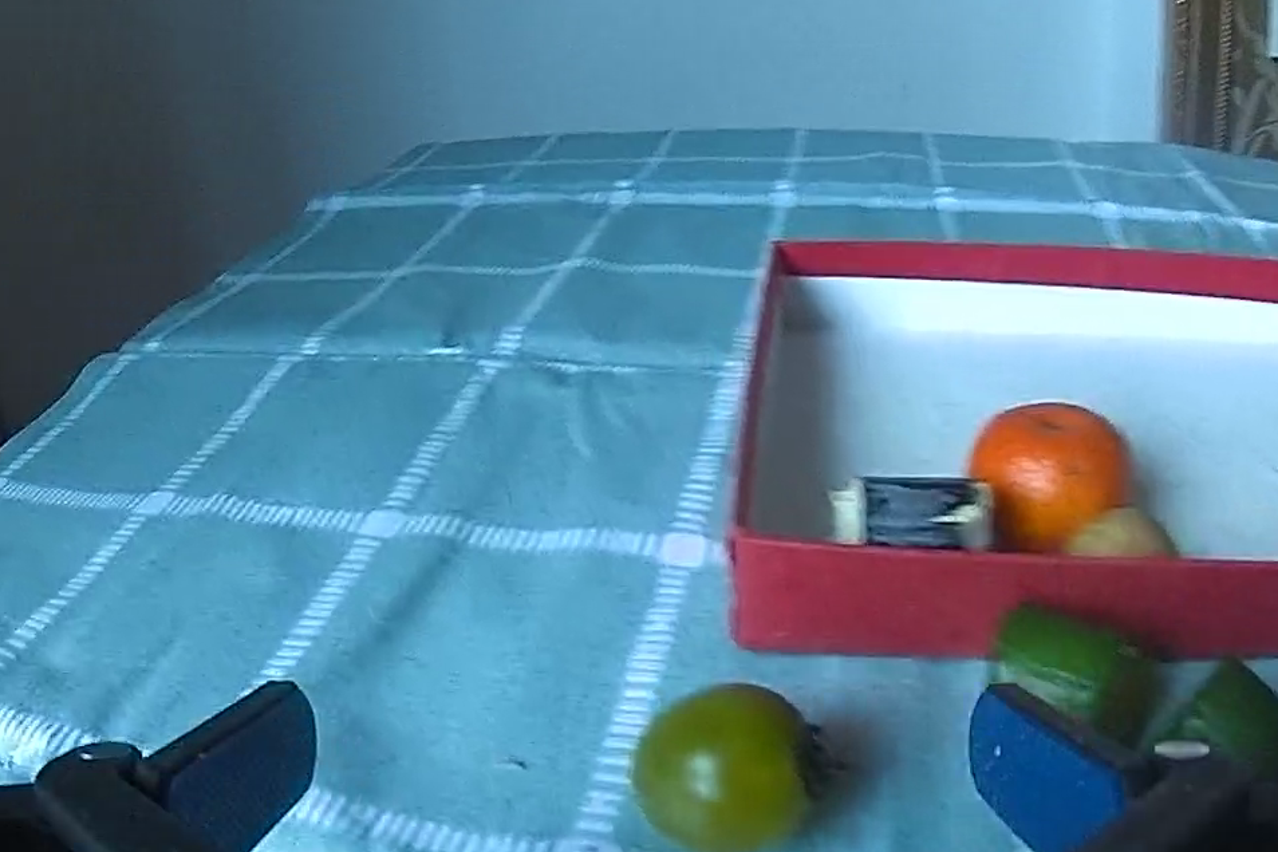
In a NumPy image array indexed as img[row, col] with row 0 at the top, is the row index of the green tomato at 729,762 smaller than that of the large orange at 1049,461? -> no
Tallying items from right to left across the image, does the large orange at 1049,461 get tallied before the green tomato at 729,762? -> yes
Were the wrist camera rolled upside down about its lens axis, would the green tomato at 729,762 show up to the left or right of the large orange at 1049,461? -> right
